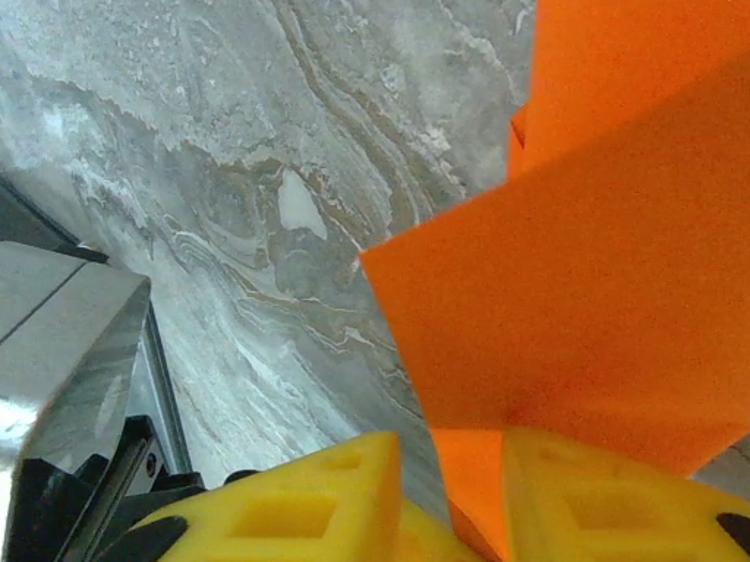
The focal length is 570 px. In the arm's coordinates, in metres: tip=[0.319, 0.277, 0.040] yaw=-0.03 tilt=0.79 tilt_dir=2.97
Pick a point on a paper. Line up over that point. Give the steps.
Paper: pixel (678, 253)
Where the gripper would land: (476, 438)
Gap right in the image ≈ 0.029 m
Gap up in the image ≈ 0.040 m
Image right, in the arm's axes = (cos(yaw), sin(yaw)) = (cos(-0.03), sin(-0.03)) = (1.000, -0.030)
Image up, in the arm's axes = (-sin(yaw), cos(yaw)) = (0.030, 1.000)
Move = gap right × image right + gap up × image up = 0.029 × (1.000, -0.030) + 0.040 × (0.030, 1.000) = (0.030, 0.039) m
New position = tip + move = (0.319, 0.277) + (0.030, 0.039) = (0.349, 0.316) m
Distance to move = √(0.030² + 0.039²) = 0.049 m
Lined up before the move (within 0.02 m)? 0.049 ≥ 0.02, so no
